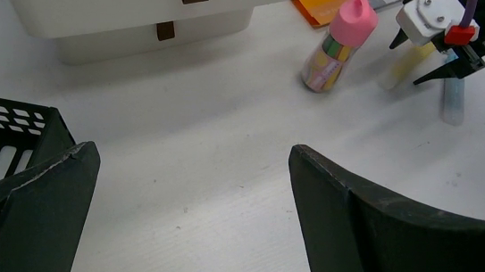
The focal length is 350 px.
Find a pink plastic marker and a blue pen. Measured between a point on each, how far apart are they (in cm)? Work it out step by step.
Pink plastic marker: pixel (355, 20), depth ≈ 35.3 cm
Blue pen: pixel (453, 109), depth ≈ 45.4 cm
Offset across the image ≈ 19.4 cm
Depth offset = 45.4 - 35.3 = 10.1 cm
Distance = √(offset across the image² + depth offset²) = √(19.4² + 10.1²) = 21.9 cm
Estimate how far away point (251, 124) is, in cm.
42.6
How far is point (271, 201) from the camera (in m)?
0.381
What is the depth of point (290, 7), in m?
0.533
